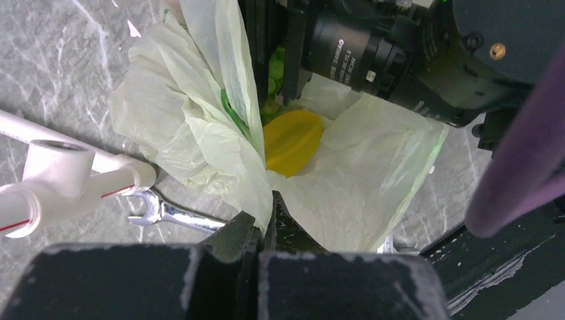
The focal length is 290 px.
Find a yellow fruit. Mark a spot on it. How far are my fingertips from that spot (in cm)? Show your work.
Where the fingertips would meet: at (269, 195), depth ~ 14.9 cm
Yellow fruit: at (293, 131), depth ~ 29.8 cm
Ahead = object depth - fingertip depth = 29.8 - 14.9 = 14.9 cm
Right of the fingertips ~ 1.8 cm
Down from the fingertips ~ -4.9 cm
Total distance = sqrt(ahead**2 + right**2 + down**2) = sqrt(14.9**2 + 1.8**2 + (-4.9)**2) = 15.8 cm
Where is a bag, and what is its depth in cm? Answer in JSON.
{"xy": [370, 183], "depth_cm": 27.0}
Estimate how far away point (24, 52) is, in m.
0.344
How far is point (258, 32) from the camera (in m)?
0.151
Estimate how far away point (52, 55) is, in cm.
34.3
